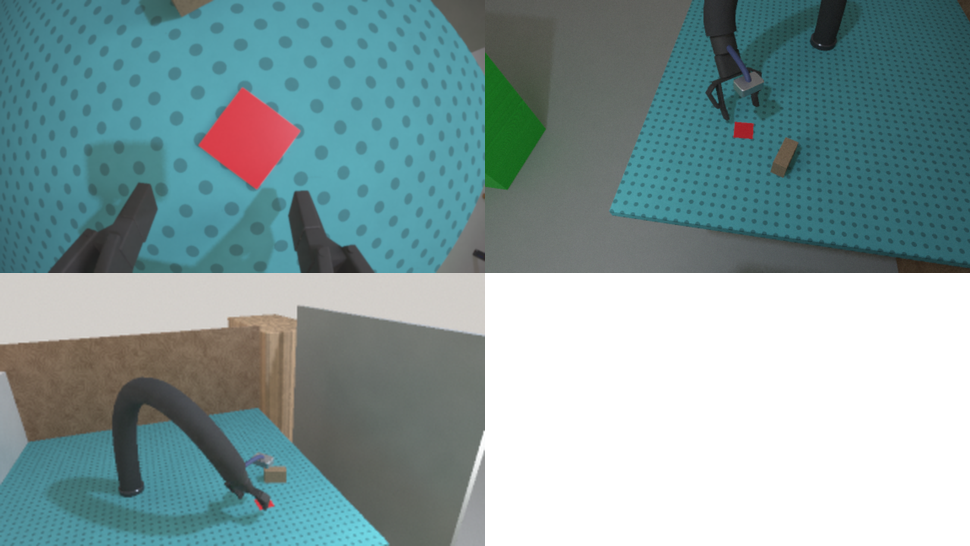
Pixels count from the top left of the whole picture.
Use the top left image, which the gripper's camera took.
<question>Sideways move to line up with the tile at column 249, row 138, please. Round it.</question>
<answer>right 2cm</answer>
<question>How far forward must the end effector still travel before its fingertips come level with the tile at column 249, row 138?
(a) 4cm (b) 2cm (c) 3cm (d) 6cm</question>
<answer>(a)</answer>
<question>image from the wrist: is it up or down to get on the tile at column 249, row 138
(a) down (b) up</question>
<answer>(b)</answer>
